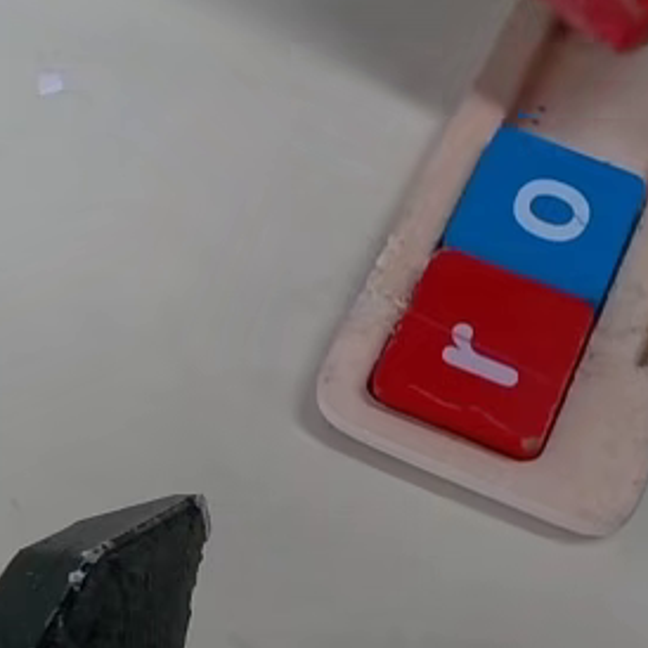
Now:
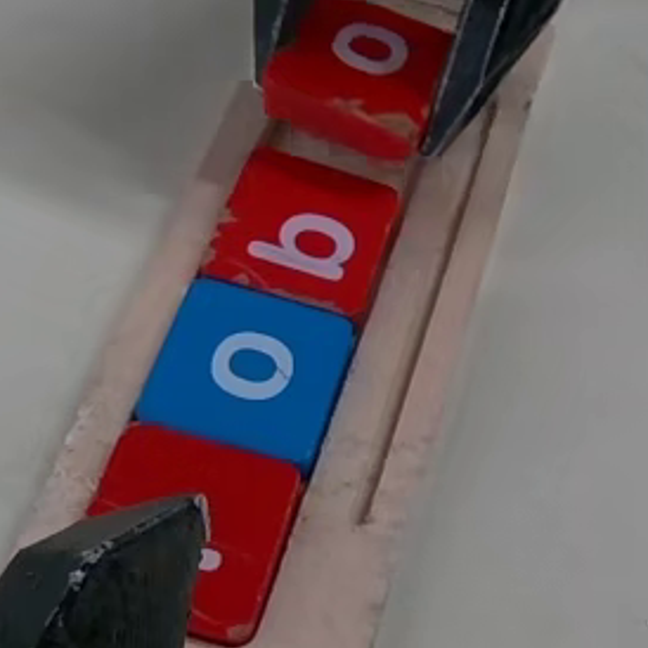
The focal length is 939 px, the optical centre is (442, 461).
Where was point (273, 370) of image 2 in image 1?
[570, 215]
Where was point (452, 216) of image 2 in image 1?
out of view
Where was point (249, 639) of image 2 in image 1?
[537, 455]
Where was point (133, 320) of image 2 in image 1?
[437, 163]
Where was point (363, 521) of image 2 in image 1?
[645, 363]
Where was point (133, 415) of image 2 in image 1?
[440, 243]
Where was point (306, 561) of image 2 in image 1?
[591, 393]
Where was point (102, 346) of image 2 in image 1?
[405, 187]
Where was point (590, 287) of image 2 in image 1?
out of view
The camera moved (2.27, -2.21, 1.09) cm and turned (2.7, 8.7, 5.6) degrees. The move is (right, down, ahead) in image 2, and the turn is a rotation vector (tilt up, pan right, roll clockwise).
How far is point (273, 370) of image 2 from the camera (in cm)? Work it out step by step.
Same point in image 1: (570, 215)
Lens distortion: small
Without the rotation = (570, 215) rotated by (-2.7, -8.7, -5.6) degrees = (404, 259)
Parallax in x = 404 - 273 = 131 px
Pixels from centre = 404 - 442 = -38 px
Depth = (focal length × move right - pixels from centre × move ahead) / parallax = (939 × 2.27 - (-38) × 1.09) / 131 = (2131.53 - (-41.42)) / 131 = 2172.95 / 131 = 16.6 cm
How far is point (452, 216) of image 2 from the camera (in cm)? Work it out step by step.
Same point in image 1: out of view, so can't triangulate
Depth by eye ≈ 19.3 cm
